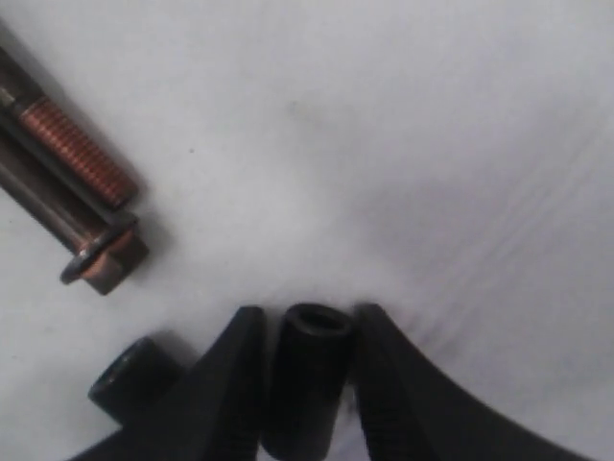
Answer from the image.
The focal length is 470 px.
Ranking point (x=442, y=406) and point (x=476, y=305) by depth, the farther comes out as point (x=476, y=305).
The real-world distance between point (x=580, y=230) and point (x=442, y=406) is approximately 7.4 cm.
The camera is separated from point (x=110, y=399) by 10.6 cm.
